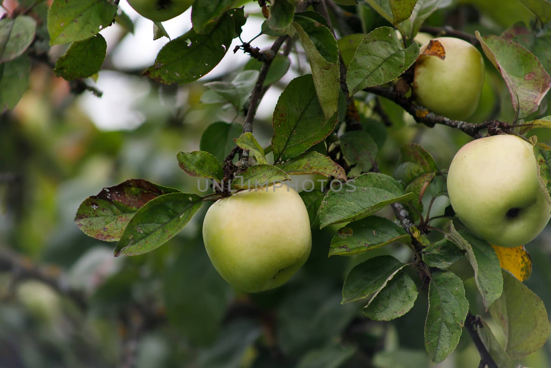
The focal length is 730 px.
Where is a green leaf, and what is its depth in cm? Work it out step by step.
Pixel: (116, 207)
Edges: (80, 228), (169, 187)
Size in pixels = sqrt((169 - 80)^2 + (228 - 187)^2) = 98 px
Real size: about 6.5 cm
Depth = focal length * real size / size in pixels = 730 * 6.5 / 98 = 48.4 cm
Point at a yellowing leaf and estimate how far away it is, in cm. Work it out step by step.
Pixel: (515, 261)
Edges: (491, 244), (530, 274)
Size in pixels = sqrt((530 - 491)^2 + (274 - 244)^2) = 49 px
Real size: about 3.7 cm
Depth = focal length * real size / size in pixels = 730 * 3.7 / 49 = 55.1 cm
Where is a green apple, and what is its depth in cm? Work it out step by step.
Pixel: (258, 237)
Edges: (212, 262), (306, 210)
Size in pixels = sqrt((306 - 212)^2 + (262 - 210)^2) = 107 px
Real size: about 7.1 cm
Depth = focal length * real size / size in pixels = 730 * 7.1 / 107 = 48.4 cm
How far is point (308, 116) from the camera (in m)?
0.51
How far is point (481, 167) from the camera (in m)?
0.48
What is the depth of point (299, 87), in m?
0.51
